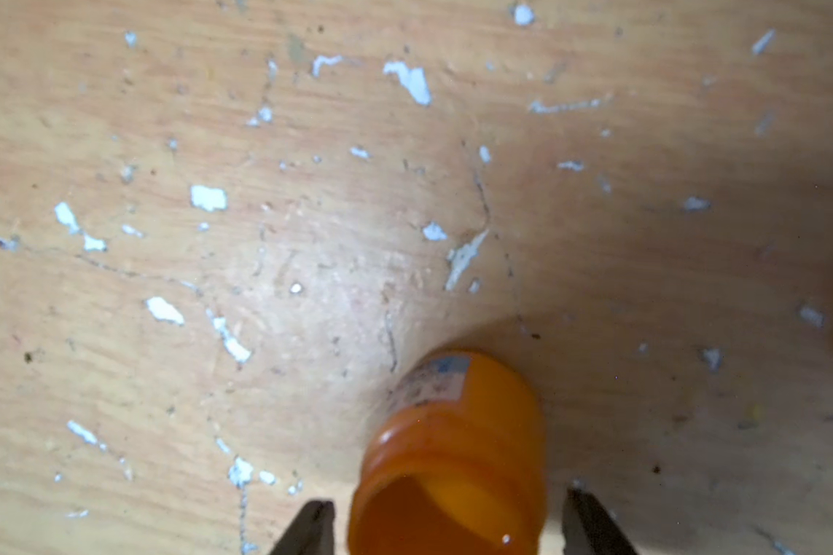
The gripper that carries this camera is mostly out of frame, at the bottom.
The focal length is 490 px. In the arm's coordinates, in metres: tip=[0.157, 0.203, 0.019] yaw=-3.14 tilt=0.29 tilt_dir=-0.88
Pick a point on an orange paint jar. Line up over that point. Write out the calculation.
Orange paint jar: at (454, 436)
Spot straight below the gripper: (452, 469)
Offset right in the picture: about 0.004 m
Offset up in the picture: about 0.025 m
Picture right, in the arm's axes = (cos(yaw), sin(yaw)) = (cos(-3.14), sin(-3.14)) = (-1.000, -0.002)
Picture up, in the arm's axes = (-sin(yaw), cos(yaw)) = (0.002, -1.000)
Move = offset right * picture right + offset up * picture up = 0.004 * (-1.000, -0.002) + 0.025 * (0.002, -1.000) = (-0.004, -0.025) m
Target = tip + move = (0.157, 0.203) + (-0.004, -0.025) = (0.153, 0.178) m
Length of the move = sqrt((-0.004)^2 + (-0.025)^2) = 0.025 m
Lined up already (within 0.02 m)? 0.025 >= 0.02, so no
